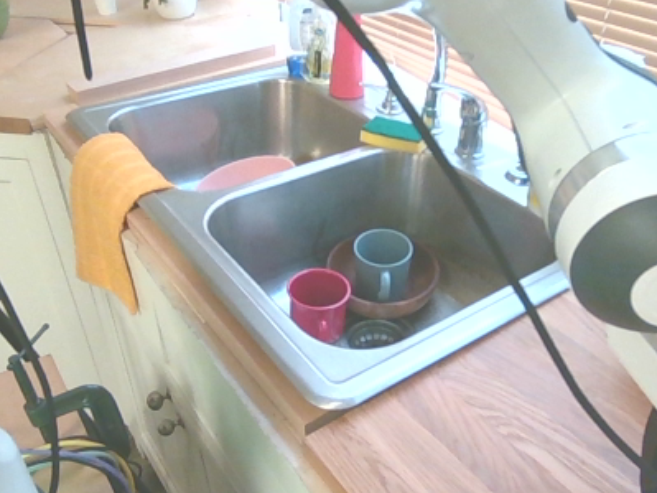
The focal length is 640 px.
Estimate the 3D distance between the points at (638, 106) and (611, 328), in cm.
21.1
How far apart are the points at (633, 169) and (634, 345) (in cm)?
21.5
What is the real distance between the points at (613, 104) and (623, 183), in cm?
7.2
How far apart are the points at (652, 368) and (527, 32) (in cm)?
25.7
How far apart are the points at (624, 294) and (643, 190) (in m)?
0.05
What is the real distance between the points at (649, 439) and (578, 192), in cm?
26.1
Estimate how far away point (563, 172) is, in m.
0.34
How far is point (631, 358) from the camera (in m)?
0.48
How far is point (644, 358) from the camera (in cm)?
46.3
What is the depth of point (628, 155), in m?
0.31
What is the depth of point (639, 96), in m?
0.35
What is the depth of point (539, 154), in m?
0.38
